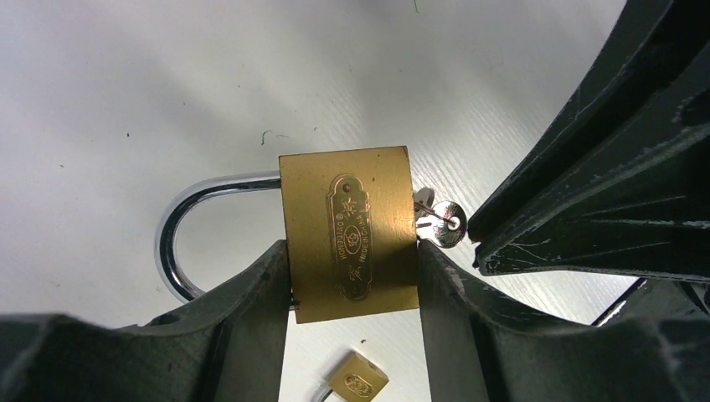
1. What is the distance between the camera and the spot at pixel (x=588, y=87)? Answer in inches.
5 inches from the camera.
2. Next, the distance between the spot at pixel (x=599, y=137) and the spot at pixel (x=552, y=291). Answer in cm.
Just about 23 centimetres.
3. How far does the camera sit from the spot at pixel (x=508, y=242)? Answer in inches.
5 inches from the camera.
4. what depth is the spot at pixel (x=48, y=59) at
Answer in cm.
It's about 21 centimetres away.
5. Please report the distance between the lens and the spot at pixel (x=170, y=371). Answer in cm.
Around 5 centimetres.
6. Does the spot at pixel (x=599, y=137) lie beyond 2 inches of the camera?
Yes.
